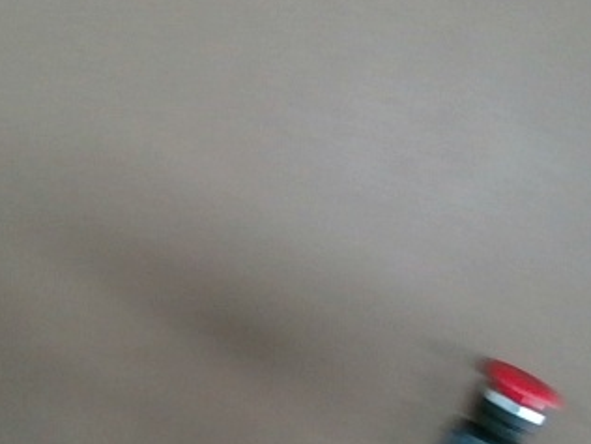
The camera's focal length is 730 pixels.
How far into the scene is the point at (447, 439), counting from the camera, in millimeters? 395 millimeters
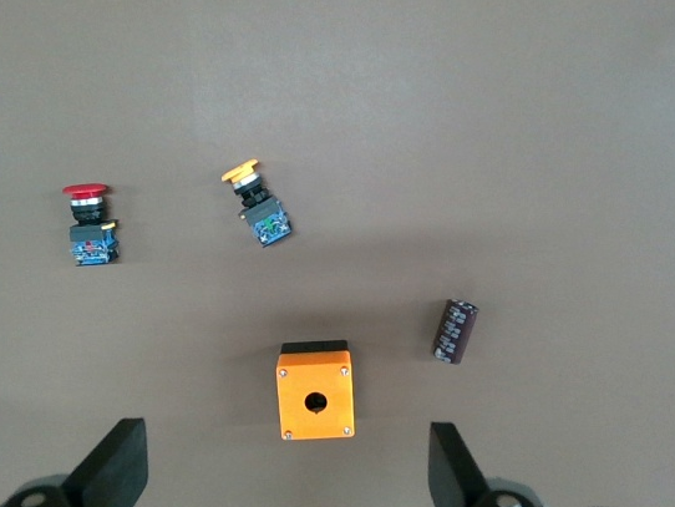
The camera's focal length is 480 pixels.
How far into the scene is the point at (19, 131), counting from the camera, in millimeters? 463 millimeters
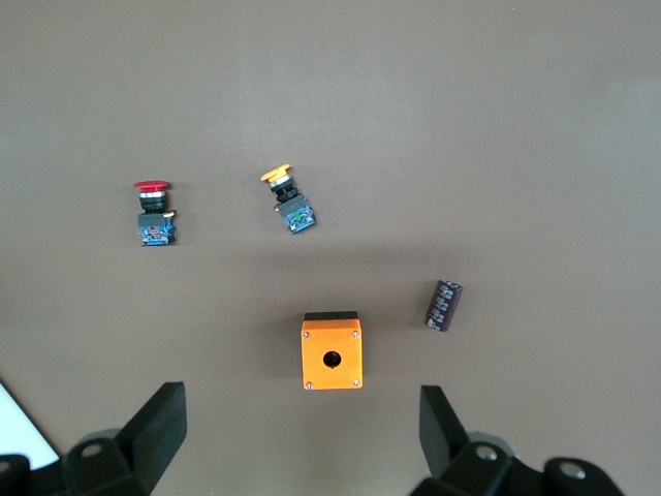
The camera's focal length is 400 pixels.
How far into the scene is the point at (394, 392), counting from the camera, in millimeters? 559 millimeters
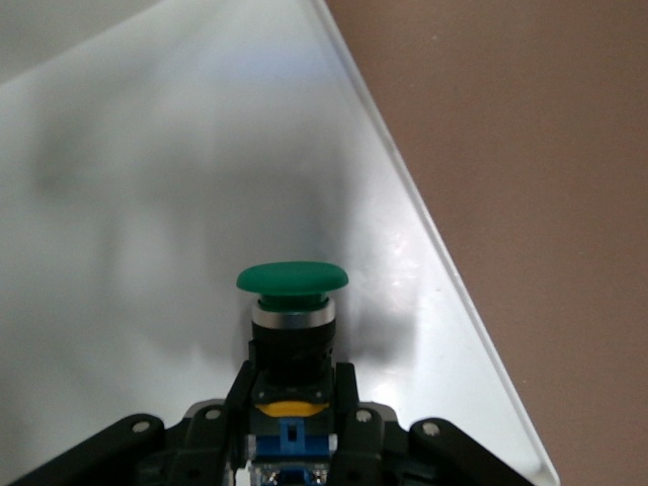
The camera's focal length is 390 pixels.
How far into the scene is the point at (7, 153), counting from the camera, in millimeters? 166 millimeters
